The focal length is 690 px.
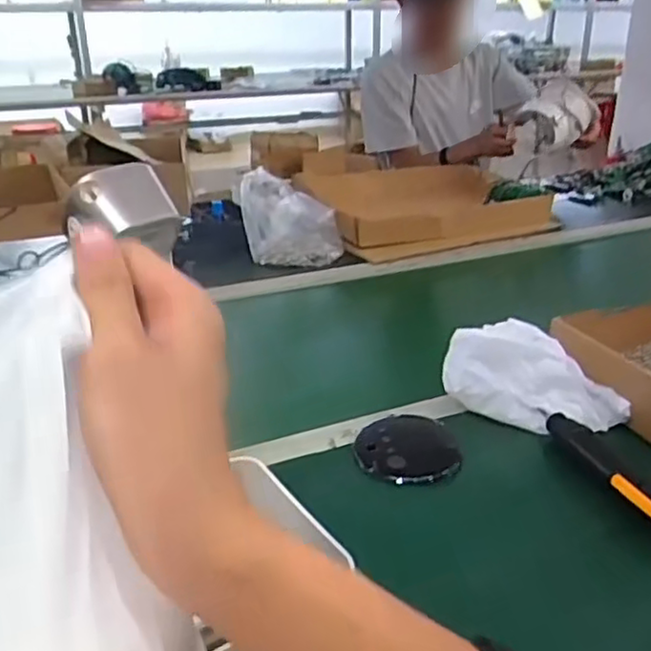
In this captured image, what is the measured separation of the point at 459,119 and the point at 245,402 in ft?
3.255

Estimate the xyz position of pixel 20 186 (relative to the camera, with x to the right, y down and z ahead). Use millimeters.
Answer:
(-968, -441, 2190)

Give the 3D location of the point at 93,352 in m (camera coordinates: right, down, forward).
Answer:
(-0.080, 0.009, 0.239)

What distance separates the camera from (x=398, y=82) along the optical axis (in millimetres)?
1687

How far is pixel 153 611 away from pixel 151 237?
0.816 metres

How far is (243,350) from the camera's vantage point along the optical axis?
1180 millimetres

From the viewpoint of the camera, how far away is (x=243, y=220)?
3.868ft

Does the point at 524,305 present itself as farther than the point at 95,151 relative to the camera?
No

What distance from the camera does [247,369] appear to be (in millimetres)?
1181

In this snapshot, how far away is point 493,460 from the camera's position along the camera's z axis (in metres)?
0.665

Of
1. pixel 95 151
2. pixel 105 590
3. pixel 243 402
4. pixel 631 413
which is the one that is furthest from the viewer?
pixel 95 151

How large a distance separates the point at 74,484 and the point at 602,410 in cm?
58.9

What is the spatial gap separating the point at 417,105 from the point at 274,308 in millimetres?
812

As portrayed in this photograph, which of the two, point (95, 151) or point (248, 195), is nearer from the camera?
point (248, 195)

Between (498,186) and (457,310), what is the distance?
2.023 feet

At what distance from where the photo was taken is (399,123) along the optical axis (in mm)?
1721

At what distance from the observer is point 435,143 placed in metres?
1.732

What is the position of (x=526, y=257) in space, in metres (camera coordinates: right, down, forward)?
(0.484, -0.164, 1.656)

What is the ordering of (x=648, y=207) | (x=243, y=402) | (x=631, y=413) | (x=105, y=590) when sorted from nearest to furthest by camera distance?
(x=105, y=590)
(x=631, y=413)
(x=243, y=402)
(x=648, y=207)

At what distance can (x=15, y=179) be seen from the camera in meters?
2.201

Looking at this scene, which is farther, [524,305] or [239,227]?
[524,305]

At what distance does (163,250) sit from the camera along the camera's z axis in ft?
3.324

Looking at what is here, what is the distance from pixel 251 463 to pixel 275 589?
28.4 centimetres
